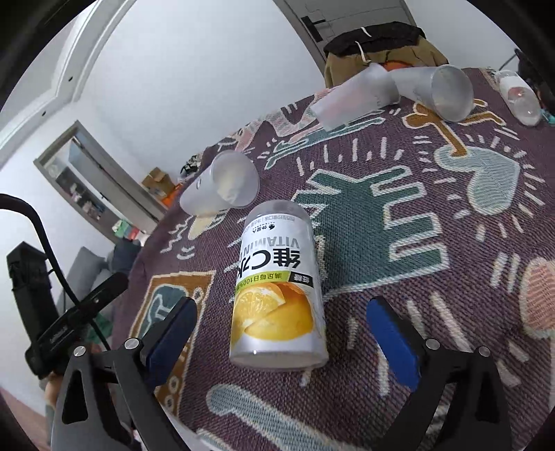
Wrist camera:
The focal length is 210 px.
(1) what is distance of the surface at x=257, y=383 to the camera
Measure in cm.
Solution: Around 14.6cm.
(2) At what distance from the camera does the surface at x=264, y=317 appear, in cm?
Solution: 11.1cm.
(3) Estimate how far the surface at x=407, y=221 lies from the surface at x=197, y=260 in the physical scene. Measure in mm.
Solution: Close to 274mm.
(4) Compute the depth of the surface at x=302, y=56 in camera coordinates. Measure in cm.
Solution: 115.1cm from the camera.
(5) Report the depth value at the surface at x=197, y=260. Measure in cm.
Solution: Around 29.9cm.
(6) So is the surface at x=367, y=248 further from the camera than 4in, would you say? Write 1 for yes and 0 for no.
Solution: 1
